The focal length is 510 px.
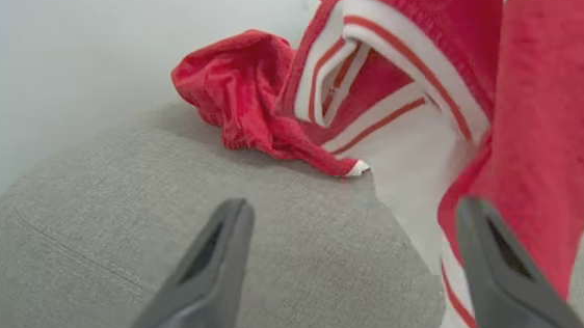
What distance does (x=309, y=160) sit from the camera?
1.399 ft

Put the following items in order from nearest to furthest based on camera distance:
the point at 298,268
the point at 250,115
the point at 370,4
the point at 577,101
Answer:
1. the point at 577,101
2. the point at 370,4
3. the point at 298,268
4. the point at 250,115

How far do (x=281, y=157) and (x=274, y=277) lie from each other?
11.7 cm

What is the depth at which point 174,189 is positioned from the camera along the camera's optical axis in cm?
40.7

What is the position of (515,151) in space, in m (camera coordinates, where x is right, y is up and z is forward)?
(0.065, 0.004, 0.142)

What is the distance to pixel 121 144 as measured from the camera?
0.456 meters

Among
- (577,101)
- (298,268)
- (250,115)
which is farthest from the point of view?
(250,115)

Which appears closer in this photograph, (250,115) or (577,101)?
(577,101)

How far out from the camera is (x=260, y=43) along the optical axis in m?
0.436

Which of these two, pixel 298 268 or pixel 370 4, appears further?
pixel 298 268

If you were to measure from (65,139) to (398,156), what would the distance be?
63.2 centimetres

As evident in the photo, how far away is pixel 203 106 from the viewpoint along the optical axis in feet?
1.505

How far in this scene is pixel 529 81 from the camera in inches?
5.70

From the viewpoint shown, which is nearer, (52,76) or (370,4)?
(370,4)

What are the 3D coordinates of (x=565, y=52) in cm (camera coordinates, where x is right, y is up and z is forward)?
(8.2, 3.4, 14.5)

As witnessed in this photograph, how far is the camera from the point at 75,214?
0.393m

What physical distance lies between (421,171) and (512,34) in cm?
7.5

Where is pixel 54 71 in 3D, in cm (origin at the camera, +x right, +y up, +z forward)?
(-30.4, 12.0, 68.1)

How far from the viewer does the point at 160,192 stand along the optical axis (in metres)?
0.405

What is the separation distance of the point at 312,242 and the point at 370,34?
213 millimetres

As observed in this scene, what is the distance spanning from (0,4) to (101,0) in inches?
5.57

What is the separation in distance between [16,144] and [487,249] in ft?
2.294

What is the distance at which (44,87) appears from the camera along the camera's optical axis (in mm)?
677
